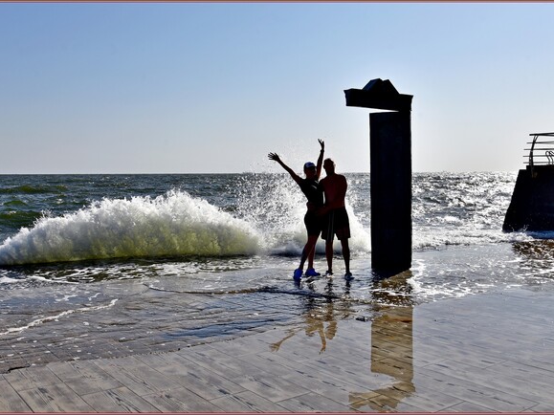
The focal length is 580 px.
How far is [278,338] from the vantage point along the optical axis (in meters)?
5.20

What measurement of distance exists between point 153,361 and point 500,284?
17.8ft

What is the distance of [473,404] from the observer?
354cm

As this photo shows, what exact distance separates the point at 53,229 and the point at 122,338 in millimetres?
9626

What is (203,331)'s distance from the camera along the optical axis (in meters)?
5.55

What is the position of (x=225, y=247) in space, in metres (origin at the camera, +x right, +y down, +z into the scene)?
(-1.29, 0.99, 14.56)

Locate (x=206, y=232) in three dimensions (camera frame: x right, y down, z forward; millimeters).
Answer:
(-1811, 649, 14962)

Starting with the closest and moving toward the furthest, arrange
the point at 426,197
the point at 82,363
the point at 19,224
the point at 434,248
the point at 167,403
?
the point at 167,403 < the point at 82,363 < the point at 434,248 < the point at 19,224 < the point at 426,197

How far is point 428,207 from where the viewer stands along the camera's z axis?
130ft

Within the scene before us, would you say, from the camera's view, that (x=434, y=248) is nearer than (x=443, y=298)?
No

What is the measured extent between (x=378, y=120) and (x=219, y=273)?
146 inches

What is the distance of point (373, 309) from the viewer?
21.0ft

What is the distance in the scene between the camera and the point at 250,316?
20.3 feet

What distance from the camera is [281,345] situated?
493cm

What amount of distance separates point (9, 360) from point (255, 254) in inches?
366

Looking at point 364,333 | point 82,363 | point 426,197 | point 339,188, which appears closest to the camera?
point 82,363

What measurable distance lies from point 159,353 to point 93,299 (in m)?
3.12

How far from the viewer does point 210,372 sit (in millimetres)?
4219

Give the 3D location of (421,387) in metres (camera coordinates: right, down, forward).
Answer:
(0.95, 1.18, 3.84)

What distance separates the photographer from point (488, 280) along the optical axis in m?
8.48

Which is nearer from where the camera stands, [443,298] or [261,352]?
[261,352]

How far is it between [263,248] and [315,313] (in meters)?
8.16

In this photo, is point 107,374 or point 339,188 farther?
point 339,188
